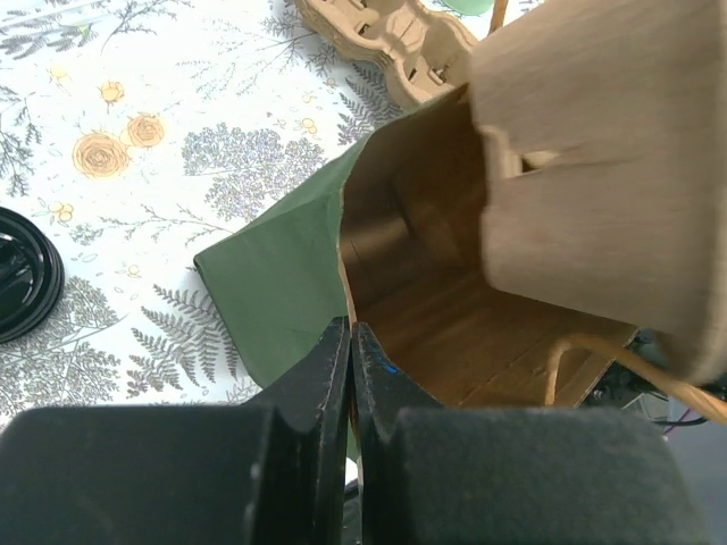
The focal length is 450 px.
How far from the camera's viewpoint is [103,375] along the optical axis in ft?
1.10

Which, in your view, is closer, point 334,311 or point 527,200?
point 527,200

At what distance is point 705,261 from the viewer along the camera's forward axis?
2.84 inches

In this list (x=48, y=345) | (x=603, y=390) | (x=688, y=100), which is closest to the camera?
(x=688, y=100)

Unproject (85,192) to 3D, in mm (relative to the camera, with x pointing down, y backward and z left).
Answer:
(-65, -342, 208)

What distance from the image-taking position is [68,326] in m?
0.33

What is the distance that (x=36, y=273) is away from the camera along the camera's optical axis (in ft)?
0.96

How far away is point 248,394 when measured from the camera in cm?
37.4

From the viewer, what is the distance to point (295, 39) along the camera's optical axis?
1.387 feet

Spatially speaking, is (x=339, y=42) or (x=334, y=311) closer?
(x=334, y=311)

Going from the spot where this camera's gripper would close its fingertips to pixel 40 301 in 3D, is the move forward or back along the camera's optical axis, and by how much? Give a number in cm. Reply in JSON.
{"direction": "forward", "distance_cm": 13.9}

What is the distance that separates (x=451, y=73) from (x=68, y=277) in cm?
39.6

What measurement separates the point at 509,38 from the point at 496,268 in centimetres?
5.3

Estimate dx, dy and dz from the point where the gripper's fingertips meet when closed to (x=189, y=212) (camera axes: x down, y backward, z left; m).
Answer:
(-0.071, -0.220, 0.136)

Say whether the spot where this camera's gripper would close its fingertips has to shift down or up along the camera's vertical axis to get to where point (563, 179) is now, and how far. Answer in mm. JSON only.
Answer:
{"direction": "up", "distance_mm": 38}

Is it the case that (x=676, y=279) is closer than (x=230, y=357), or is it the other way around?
(x=676, y=279)

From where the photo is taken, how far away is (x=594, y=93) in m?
0.09

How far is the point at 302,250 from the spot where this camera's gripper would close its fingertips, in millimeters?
38

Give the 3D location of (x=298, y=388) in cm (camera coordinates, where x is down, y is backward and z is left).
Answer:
(2.2, -8.7, 1.1)

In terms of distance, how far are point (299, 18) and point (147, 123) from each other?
18.1 cm

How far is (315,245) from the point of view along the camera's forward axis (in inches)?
6.24

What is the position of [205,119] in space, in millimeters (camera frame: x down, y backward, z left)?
(-135, -382, 129)

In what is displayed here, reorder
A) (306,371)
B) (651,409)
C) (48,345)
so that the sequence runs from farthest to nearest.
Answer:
(651,409)
(48,345)
(306,371)

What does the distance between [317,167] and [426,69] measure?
0.16 metres

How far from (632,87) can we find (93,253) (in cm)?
36.2

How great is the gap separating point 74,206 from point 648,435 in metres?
0.39

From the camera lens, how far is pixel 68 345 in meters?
0.33
